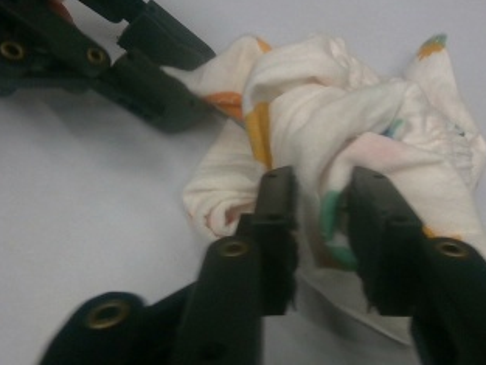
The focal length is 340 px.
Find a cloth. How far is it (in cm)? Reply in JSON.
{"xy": [328, 118], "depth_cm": 8.8}
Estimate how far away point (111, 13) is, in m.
0.139
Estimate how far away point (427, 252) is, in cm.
6.3
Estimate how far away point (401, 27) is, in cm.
21.8
